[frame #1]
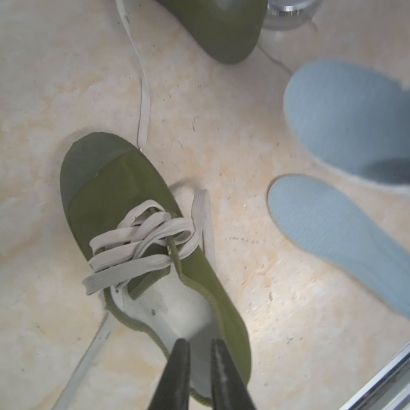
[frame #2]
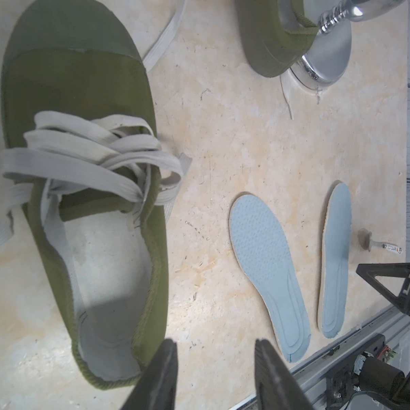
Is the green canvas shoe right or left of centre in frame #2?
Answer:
right
